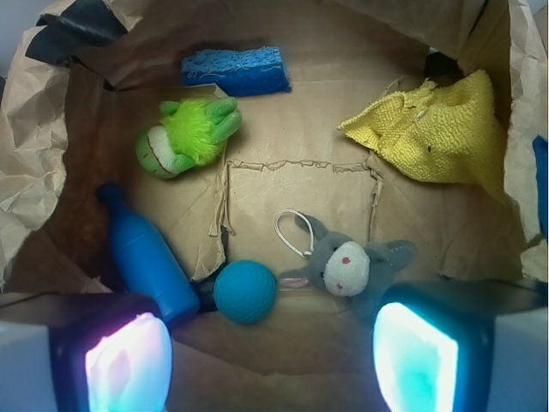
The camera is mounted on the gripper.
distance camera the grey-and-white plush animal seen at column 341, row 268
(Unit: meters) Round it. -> 0.16 m
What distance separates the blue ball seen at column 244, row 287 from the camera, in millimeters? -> 172 mm
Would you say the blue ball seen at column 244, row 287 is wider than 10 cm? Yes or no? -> No
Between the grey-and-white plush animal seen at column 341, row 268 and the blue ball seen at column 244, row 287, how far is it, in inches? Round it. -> 2 in
